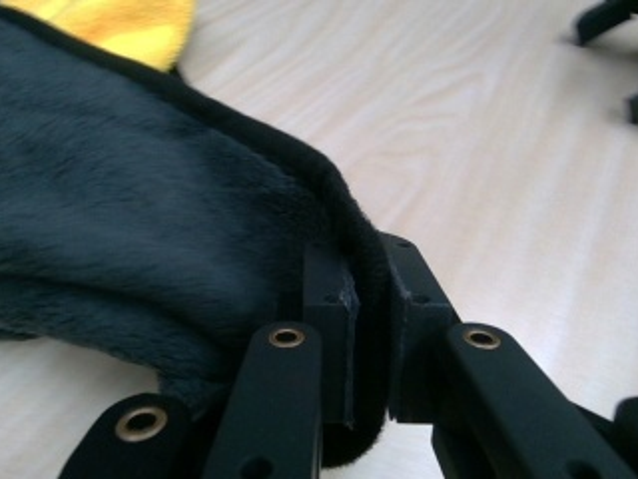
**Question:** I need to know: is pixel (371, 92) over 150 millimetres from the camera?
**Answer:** Yes.

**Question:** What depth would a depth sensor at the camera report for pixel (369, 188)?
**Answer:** 220 millimetres.

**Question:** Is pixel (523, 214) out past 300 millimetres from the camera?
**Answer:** No.

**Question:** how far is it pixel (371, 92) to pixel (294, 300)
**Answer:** 212 millimetres.

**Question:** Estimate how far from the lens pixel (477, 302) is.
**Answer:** 190 millimetres.

